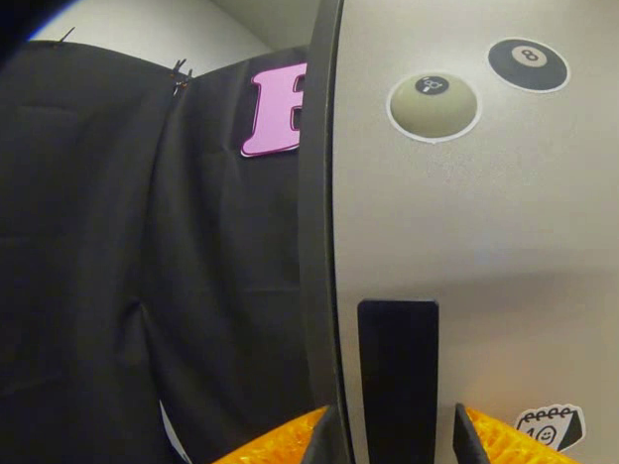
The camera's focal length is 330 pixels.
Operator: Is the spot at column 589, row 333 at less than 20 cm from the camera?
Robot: Yes.
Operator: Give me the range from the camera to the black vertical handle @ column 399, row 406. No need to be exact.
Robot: Approximately 12 cm.
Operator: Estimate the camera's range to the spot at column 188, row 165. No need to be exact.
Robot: Approximately 79 cm.
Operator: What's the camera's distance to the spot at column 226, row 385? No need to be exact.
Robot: Approximately 63 cm.
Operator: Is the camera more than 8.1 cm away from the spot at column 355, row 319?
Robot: Yes.
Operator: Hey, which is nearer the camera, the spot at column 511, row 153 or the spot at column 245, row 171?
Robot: The spot at column 511, row 153.
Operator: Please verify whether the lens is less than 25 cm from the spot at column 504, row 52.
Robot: Yes.
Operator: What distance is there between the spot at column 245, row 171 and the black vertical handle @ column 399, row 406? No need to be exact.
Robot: Approximately 67 cm.
